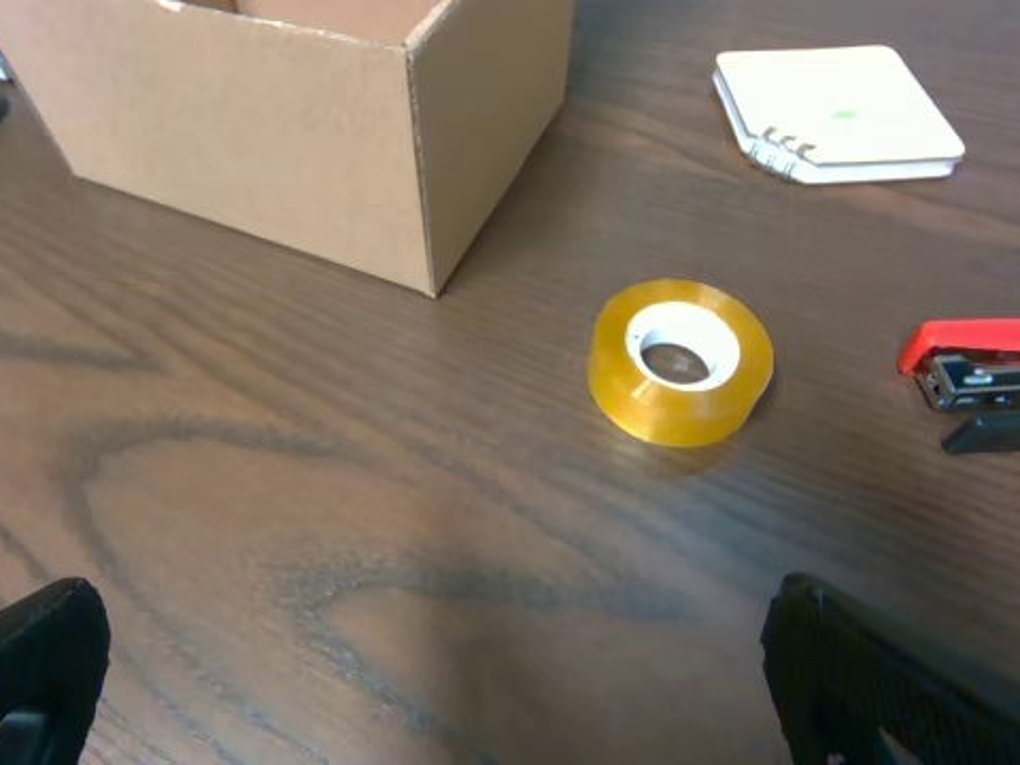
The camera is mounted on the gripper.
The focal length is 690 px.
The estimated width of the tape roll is 54 mm.
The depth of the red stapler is 207 mm.
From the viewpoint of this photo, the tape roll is 229 mm away.
